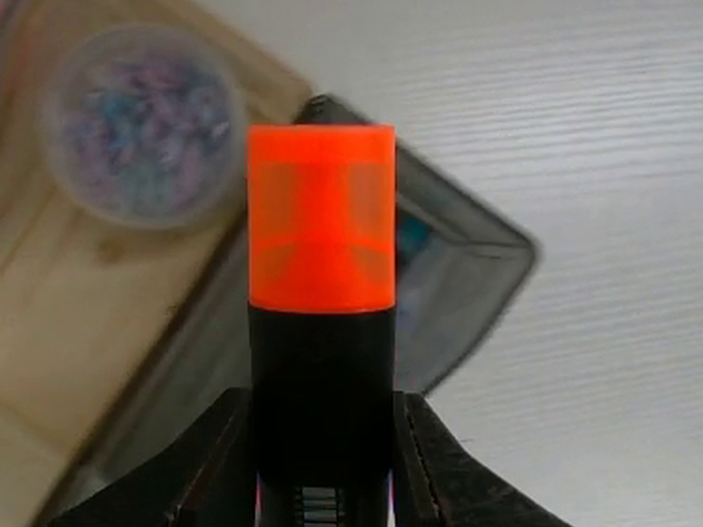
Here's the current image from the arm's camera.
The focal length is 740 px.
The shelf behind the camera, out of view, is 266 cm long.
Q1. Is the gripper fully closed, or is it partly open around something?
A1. Partly open, around an object

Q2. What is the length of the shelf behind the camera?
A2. The shelf is 266 cm long.

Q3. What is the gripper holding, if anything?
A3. It is holding a highlighter with an orange cap and a black body.

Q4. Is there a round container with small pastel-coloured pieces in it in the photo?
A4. Yes, there is a round container of small pastel-coloured pieces.

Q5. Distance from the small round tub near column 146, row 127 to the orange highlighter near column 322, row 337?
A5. About 4.7 inches, straight-line.

